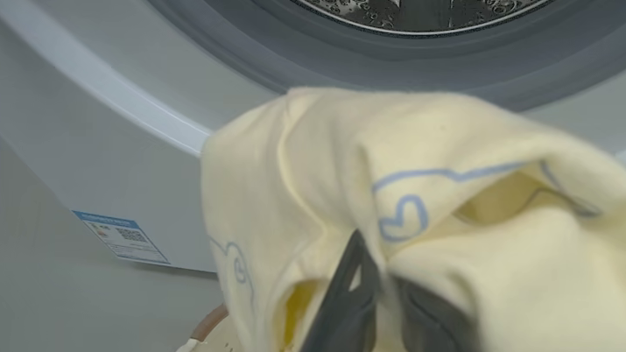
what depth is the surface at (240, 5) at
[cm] approx. 25.0 cm
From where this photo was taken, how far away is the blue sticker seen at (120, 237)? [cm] approx. 47.3 cm
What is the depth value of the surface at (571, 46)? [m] approx. 0.212 m
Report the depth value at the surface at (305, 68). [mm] approx. 261 mm
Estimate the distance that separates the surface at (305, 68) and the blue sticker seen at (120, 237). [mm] approx. 311 mm
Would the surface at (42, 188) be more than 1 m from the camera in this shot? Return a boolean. false
